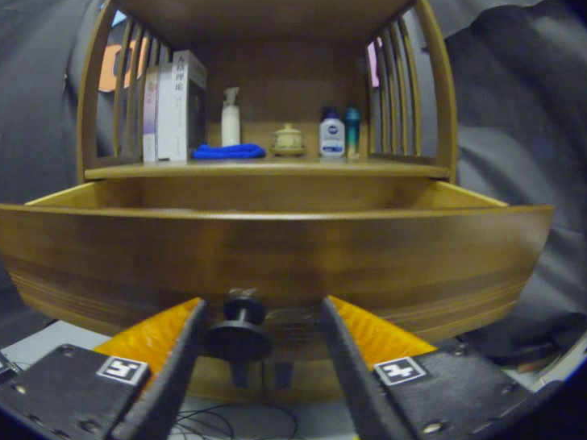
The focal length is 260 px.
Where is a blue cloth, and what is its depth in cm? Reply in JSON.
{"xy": [242, 151], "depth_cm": 51.6}
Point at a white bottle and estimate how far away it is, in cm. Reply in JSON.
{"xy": [231, 113], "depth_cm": 59.6}
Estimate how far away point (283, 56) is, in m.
0.599
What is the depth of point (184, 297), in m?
0.153
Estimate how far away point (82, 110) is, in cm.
29.1
